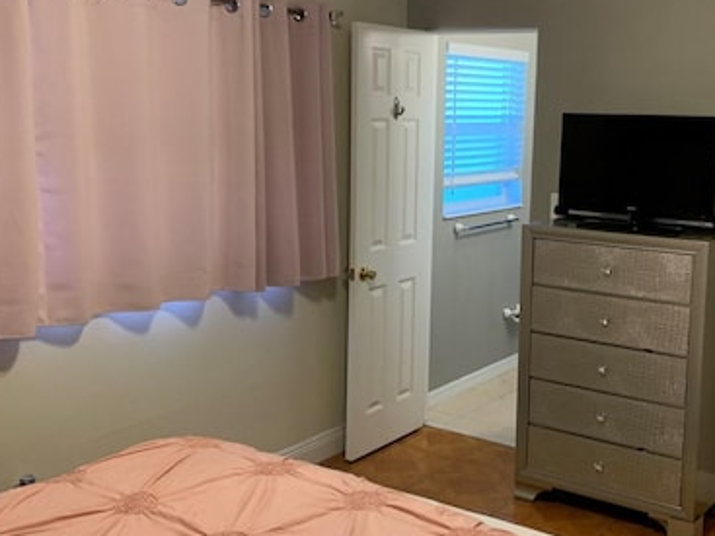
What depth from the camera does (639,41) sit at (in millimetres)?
3768

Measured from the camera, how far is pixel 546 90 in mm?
4077

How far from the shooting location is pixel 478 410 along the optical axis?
498 cm

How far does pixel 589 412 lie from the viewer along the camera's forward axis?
3608mm

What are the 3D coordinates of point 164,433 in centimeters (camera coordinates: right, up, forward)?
(-74, -64, 357)

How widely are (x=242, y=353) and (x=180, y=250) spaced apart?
664mm

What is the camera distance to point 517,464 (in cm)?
387

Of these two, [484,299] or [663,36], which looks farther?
[484,299]

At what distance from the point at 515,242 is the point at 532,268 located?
1.94 metres

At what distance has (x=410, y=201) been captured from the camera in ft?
14.4

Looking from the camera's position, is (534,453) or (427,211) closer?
(534,453)

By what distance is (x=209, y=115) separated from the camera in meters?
3.36

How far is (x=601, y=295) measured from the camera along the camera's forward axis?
11.5ft

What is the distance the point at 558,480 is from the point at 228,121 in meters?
2.00

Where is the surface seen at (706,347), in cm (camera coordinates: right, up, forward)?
(133, -31, 331)

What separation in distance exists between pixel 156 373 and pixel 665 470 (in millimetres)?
2006

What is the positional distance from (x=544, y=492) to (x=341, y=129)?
6.08 ft

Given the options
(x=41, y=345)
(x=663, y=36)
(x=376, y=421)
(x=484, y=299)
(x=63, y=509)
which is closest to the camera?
(x=63, y=509)

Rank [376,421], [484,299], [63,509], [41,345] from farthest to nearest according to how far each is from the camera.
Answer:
[484,299] > [376,421] > [41,345] > [63,509]

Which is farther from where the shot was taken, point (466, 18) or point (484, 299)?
point (484, 299)

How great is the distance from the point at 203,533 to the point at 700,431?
208 centimetres

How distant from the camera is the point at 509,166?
553 cm

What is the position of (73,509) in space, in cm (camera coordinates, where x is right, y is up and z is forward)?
(-68, -58, 224)
